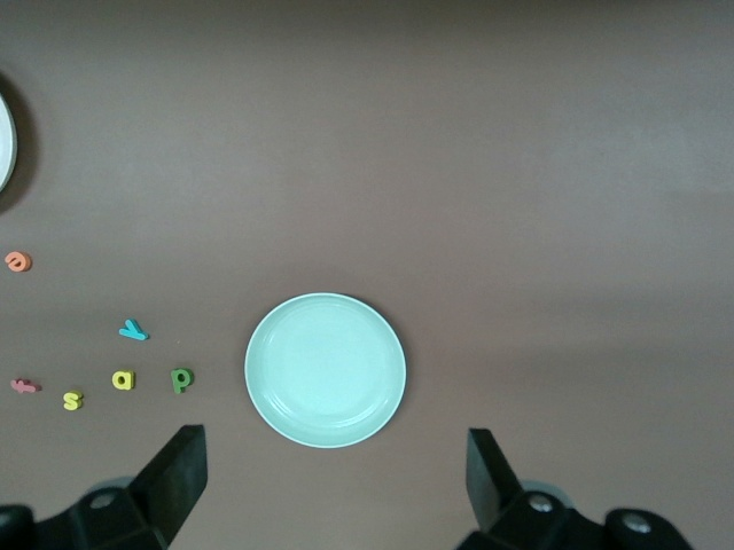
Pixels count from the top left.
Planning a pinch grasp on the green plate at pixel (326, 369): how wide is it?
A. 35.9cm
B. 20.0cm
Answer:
B. 20.0cm
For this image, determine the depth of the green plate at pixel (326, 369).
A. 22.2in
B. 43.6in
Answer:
A. 22.2in
